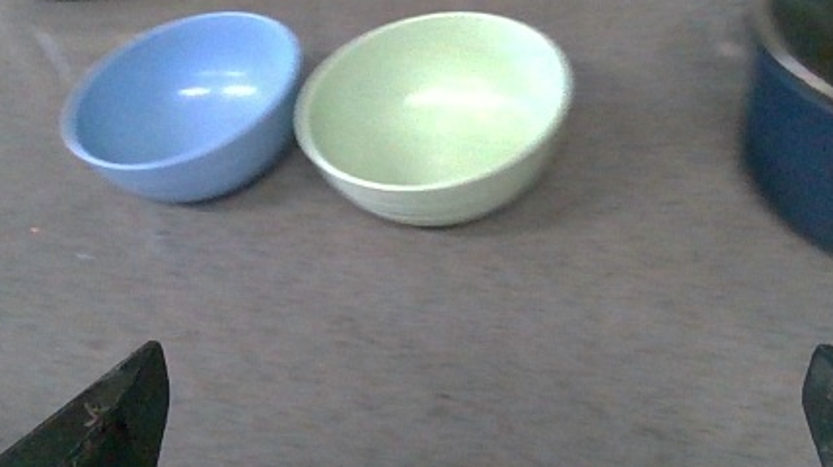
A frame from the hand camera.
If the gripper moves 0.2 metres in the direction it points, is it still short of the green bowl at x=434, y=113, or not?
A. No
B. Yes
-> B
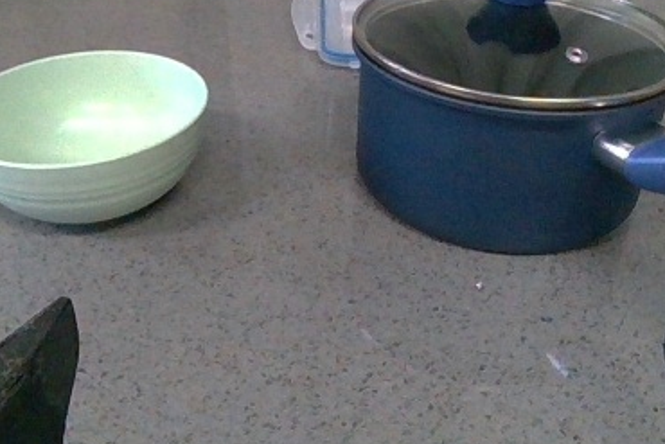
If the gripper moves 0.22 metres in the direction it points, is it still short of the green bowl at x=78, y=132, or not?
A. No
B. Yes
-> B
